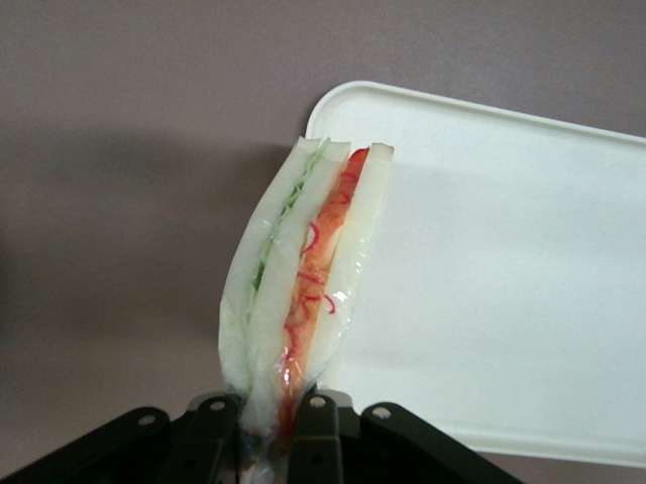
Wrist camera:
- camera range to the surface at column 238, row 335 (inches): 5.1
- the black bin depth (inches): Not visible.
